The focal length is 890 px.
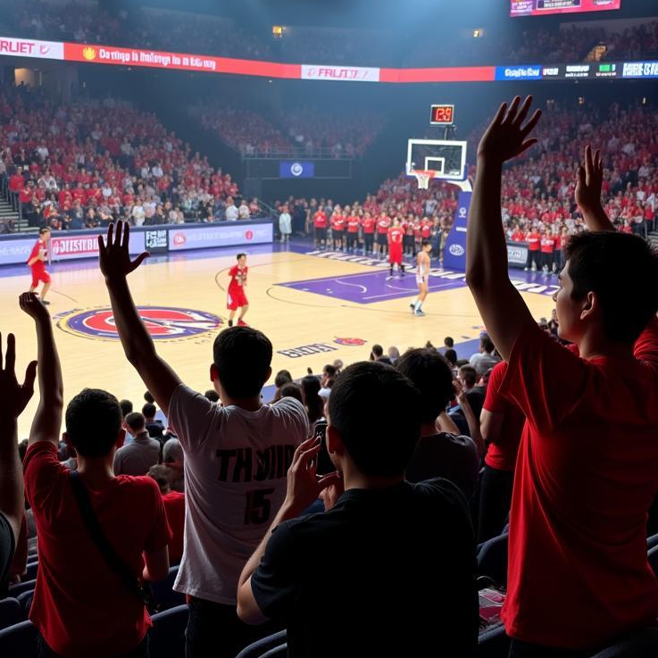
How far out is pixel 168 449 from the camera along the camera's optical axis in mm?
6894

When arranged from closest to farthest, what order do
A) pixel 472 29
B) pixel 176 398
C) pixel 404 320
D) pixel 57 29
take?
pixel 176 398 → pixel 404 320 → pixel 57 29 → pixel 472 29

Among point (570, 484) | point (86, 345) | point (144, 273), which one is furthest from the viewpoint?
point (144, 273)

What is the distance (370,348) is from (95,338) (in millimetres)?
5120

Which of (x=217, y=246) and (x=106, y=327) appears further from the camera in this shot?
(x=217, y=246)

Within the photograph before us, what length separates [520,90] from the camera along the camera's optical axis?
35612mm

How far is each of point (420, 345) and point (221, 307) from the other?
530cm

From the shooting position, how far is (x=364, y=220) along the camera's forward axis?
2987cm

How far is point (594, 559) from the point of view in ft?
8.24

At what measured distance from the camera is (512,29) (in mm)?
35167

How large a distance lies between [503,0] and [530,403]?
35.4m

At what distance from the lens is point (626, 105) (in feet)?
109

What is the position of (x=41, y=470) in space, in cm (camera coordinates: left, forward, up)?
(106, 330, -52)

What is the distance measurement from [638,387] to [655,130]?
30.8 m

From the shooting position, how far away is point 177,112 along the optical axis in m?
35.3

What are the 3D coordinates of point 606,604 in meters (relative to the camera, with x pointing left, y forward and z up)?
(-0.79, 2.56, -0.78)

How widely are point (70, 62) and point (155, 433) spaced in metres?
27.6

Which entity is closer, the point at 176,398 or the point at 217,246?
the point at 176,398

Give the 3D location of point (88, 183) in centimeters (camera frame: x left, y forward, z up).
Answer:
(771, 2830, 467)

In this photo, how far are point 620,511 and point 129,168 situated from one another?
30288 mm

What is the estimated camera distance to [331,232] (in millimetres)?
31064

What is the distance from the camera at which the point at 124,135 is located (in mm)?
31946

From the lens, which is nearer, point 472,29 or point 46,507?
point 46,507
